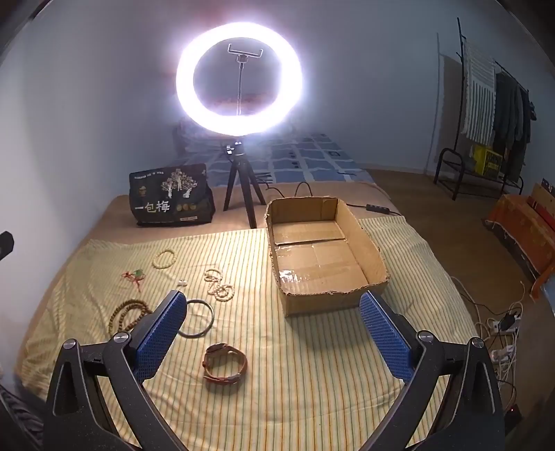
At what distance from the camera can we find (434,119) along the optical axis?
1.378 m

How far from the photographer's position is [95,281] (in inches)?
13.68

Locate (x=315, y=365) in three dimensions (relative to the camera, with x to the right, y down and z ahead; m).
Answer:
(0.056, 0.179, 0.240)

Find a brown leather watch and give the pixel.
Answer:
[225, 362]

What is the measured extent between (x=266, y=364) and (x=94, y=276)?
1.401 ft

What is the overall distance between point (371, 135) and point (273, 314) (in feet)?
5.927

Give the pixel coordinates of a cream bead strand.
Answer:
(215, 280)

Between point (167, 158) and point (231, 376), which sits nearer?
point (231, 376)

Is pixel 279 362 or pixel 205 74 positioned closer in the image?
pixel 279 362

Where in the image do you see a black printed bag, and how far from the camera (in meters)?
(169, 199), 0.493 meters

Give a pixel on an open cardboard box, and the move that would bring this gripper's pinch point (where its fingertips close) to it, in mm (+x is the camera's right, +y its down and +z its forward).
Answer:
[322, 256], offset (94, 14, 272)

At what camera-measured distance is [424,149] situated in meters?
1.582

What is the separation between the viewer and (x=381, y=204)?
0.584m

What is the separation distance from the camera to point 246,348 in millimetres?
265

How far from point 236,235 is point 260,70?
368mm

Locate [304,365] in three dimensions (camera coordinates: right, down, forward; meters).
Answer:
(0.042, 0.179, 0.242)

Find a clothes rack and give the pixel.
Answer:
(485, 114)

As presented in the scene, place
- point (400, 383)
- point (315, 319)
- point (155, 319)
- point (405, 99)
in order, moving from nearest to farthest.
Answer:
point (155, 319), point (400, 383), point (315, 319), point (405, 99)

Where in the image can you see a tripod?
(239, 80)

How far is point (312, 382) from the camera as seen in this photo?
0.719 feet

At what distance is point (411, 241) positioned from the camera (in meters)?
0.425

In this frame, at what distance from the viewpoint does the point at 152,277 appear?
37.3 centimetres

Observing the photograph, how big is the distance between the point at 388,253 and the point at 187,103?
0.518 meters
